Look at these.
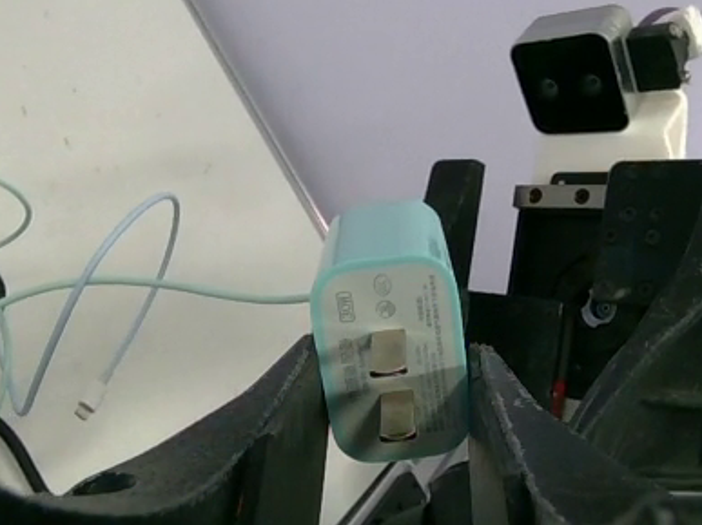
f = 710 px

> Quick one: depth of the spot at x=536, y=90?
10.6 inches
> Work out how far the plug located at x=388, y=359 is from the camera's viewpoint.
5.1 inches
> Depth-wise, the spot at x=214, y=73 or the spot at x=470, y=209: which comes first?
The spot at x=470, y=209
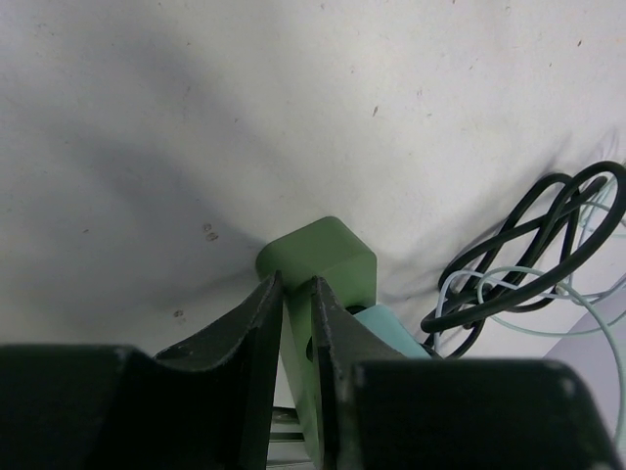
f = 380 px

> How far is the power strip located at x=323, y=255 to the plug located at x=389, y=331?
1.7 inches
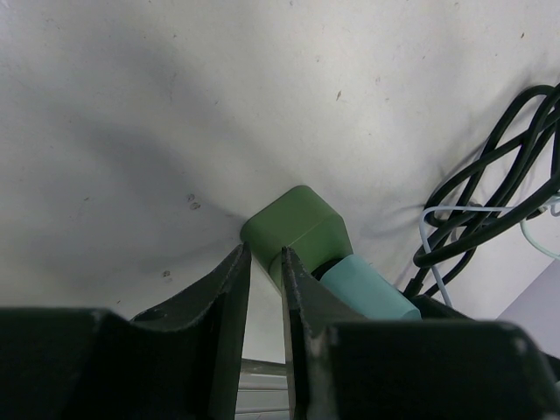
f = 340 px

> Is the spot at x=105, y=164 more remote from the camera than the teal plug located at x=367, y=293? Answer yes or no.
No
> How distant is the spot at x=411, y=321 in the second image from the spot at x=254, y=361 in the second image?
9.2 inches
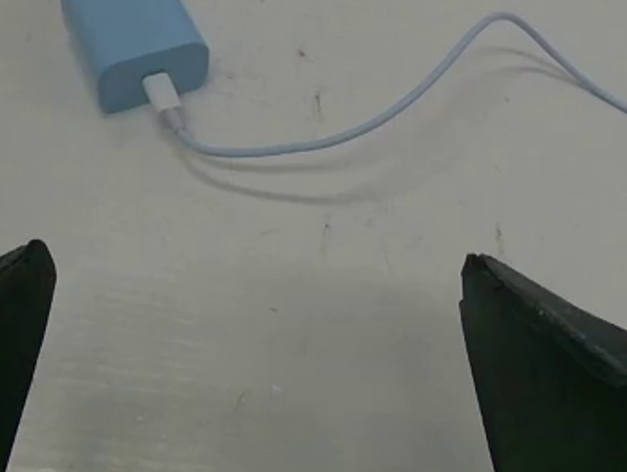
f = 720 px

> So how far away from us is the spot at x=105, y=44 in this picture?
9.5 inches
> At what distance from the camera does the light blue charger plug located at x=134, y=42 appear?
9.6 inches
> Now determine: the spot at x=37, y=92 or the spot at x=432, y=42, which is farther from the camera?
The spot at x=432, y=42
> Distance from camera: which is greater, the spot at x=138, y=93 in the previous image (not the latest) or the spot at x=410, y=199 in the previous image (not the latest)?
The spot at x=410, y=199 in the previous image (not the latest)
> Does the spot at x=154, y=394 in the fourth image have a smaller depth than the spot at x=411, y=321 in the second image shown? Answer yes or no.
Yes
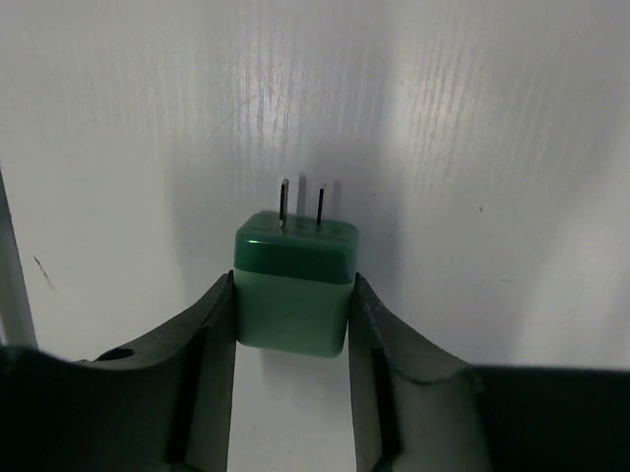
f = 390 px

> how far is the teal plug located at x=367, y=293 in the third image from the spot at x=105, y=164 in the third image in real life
4.8 inches
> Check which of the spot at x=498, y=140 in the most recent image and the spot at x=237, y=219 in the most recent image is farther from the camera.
The spot at x=237, y=219 in the most recent image
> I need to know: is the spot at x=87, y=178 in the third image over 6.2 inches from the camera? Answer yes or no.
No
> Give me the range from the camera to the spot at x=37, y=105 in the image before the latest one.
10.1 inches
